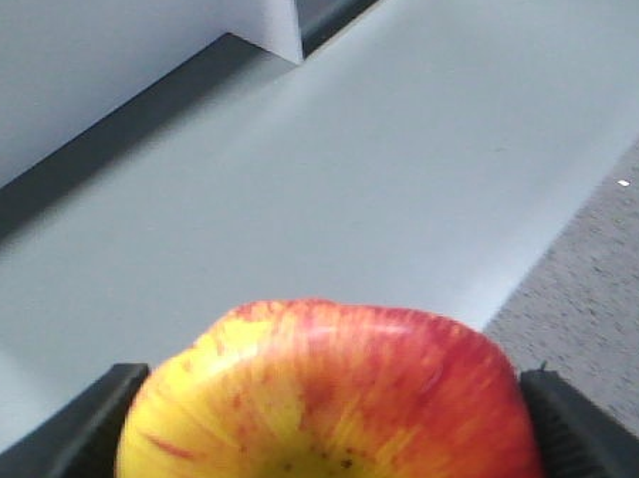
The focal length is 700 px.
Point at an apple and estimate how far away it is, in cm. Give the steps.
Position in the image: (330, 453)
Opposite edges: (118, 452), (537, 452)
Apparent size = 537 − 118 = 419 px
True size ≈ 5.7 cm
Depth = focal length × true size ÷ apparent size = 700 × 5.7 ÷ 419 = 9.5 cm
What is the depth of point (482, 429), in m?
0.095
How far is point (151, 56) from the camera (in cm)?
207.3
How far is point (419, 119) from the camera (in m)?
1.929
